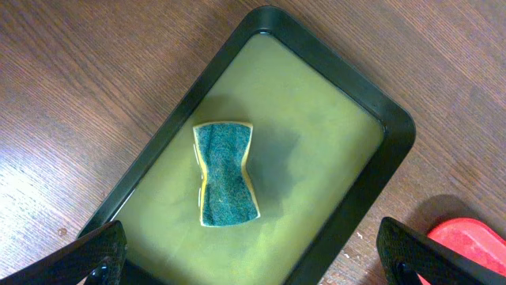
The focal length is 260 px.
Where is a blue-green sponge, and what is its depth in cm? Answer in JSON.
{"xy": [227, 200], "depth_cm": 22.2}
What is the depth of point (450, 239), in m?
0.280
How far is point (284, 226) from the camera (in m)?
0.258
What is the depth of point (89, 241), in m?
0.076
